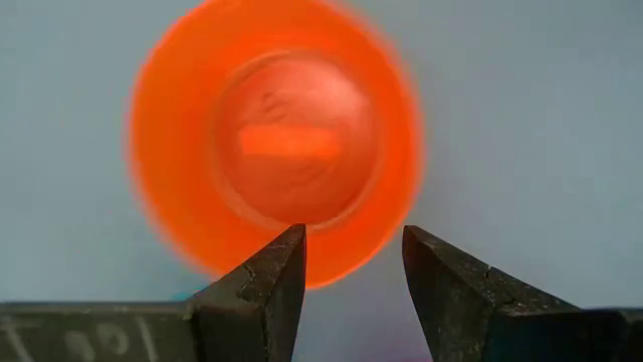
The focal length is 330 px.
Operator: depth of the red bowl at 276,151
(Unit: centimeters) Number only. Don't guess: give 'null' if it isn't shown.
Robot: 15.9
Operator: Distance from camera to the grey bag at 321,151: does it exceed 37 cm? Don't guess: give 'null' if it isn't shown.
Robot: null
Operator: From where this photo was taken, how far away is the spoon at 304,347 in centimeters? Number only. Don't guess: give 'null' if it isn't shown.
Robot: null
